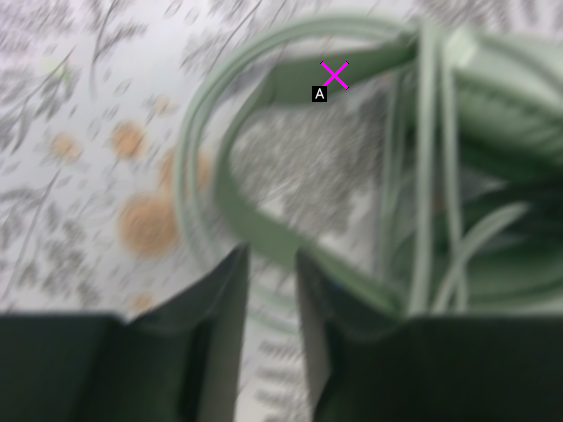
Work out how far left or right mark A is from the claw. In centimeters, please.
Right by 3.3cm
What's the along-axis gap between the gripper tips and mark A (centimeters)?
Roughly 9.5cm
